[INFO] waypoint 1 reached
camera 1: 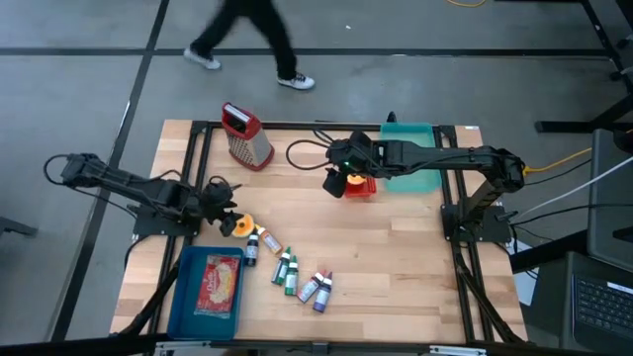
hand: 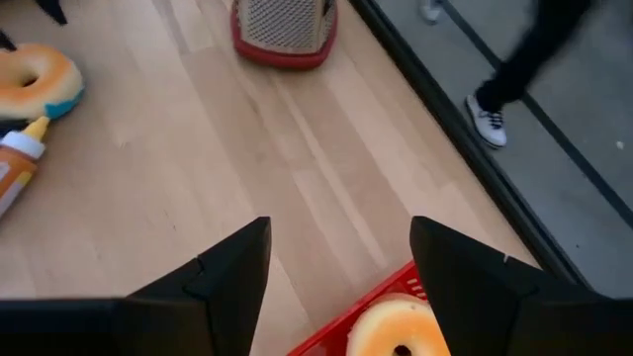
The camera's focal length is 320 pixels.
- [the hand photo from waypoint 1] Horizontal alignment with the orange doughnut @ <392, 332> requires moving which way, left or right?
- Right.
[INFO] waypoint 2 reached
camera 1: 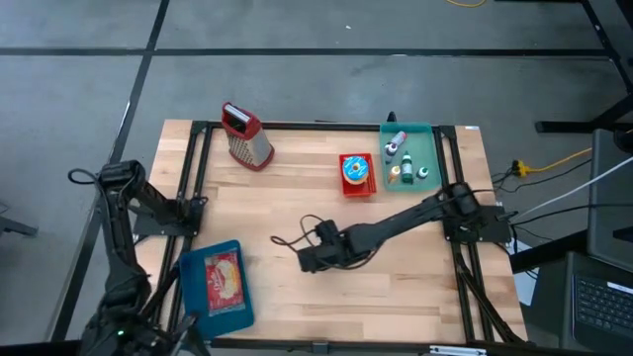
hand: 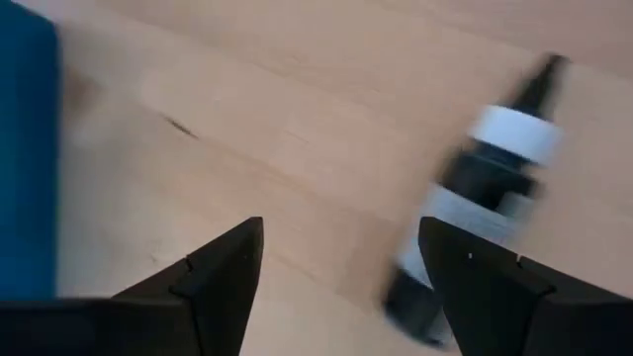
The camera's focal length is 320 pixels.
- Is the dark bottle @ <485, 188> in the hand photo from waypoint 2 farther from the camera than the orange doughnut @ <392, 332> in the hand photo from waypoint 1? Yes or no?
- No.
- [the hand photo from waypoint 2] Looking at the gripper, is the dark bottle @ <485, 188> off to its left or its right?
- Right.
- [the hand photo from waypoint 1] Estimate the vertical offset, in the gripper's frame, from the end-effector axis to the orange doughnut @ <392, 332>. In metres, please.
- Down 0.133 m.
